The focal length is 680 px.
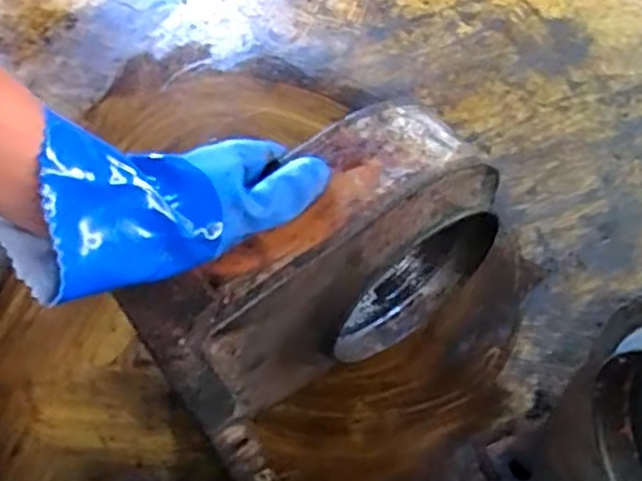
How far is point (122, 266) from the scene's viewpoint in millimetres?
394

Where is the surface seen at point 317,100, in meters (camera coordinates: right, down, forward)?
(-0.005, -0.174, 0.848)

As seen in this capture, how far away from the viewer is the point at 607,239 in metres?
0.74

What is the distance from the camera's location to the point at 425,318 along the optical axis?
63.9 cm

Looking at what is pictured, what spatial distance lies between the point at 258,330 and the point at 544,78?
1.981ft

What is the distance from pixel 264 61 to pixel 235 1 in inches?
5.12

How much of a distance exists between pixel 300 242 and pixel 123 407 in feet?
0.91

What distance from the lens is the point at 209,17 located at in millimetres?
934

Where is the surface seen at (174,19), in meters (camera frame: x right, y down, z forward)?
(-0.197, -0.298, 0.928)

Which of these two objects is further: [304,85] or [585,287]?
[304,85]

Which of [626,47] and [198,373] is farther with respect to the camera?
[626,47]

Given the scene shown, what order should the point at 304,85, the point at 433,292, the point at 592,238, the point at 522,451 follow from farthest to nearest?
the point at 304,85
the point at 592,238
the point at 433,292
the point at 522,451

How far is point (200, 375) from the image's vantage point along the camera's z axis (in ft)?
1.36

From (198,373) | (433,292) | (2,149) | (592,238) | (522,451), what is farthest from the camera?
(592,238)

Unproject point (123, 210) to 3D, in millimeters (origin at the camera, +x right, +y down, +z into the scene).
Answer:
(-113, -17, 394)

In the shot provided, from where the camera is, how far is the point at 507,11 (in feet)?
3.15

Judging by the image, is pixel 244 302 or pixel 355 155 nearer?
pixel 244 302

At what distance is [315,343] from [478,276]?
0.23 metres

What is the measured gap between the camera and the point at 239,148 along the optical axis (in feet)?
1.55

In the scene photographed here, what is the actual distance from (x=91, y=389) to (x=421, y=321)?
0.31m

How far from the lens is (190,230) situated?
42.2cm

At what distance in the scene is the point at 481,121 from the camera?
2.769ft

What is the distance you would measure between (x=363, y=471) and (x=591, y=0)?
30.24 inches
